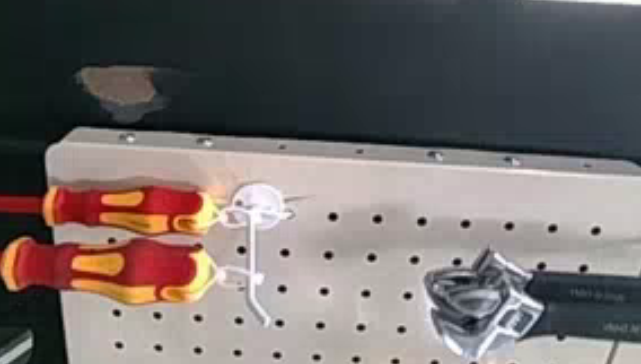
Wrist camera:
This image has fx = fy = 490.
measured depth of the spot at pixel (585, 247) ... 14 in
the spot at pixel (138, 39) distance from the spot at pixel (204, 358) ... 9 in
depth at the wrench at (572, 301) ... 10 in
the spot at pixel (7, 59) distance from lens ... 12 in
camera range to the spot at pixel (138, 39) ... 12 in
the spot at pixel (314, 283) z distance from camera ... 14 in
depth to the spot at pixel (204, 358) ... 14 in
